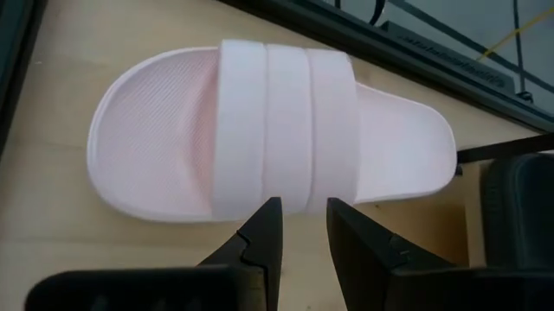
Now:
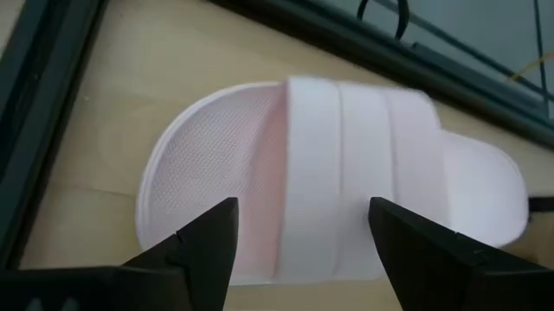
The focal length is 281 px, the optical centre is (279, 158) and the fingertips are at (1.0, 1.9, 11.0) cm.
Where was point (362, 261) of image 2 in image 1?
[286, 201]
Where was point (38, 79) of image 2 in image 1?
out of view
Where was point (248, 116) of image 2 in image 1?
[190, 77]
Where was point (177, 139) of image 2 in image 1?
[119, 98]
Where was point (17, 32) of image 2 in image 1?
out of view
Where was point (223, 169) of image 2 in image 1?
[168, 125]
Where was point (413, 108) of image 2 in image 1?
[333, 66]
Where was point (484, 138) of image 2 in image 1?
[424, 101]
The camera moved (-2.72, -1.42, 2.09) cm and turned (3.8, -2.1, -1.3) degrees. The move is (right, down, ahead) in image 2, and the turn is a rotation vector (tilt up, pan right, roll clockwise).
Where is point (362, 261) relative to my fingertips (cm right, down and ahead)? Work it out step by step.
Match in image 1: (286, 201)
Lens distortion: small
Corrected for the turn = (286, 201) rotated by (-3.8, 2.1, 1.3) degrees = (295, 221)
Parallax in x = 295 − 362 = -67 px
Pixels from centre = 295 − 279 = 16 px
Depth = (focal length × move right − pixels from centre × move ahead) ÷ parallax = (281 × (-2.72) − 16 × 2.09) ÷ (-67) = (-764.32 − 33.44) ÷ (-67) = -797.76 ÷ (-67) = 11.9 cm
Right of the camera = (x − centre x) × depth ÷ focal length = (362 − 279) × 11.9 ÷ 281 = 3.5 cm
Down from the camera = (y − centre y) × depth ÷ focal length = (261 − 158) × 11.9 ÷ 281 = 4.4 cm
Offset = (right, down, depth) − fingertips = (3.5, 4.4, 11.9) − (1.0, 1.9, 11.0) = (2.5, 2.5, 0.9) cm
Between the fingers? no
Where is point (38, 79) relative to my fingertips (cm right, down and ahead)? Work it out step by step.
Match in image 1: out of view, so can't triangulate
Depth by eye ≈ 10.6 cm
Right of the camera = (x − centre x) × depth ÷ focal length = (38 − 279) × 10.6 ÷ 281 = -9.1 cm
Down from the camera = (y − centre y) × depth ÷ focal length = (79 − 158) × 10.6 ÷ 281 = -3.0 cm
Offset = (right, down, depth) − fingertips = (-9.1, -3.0, 10.6) − (1.0, 1.9, 11.0) = (-10.1, -4.9, -0.4) cm
Between the fingers? no
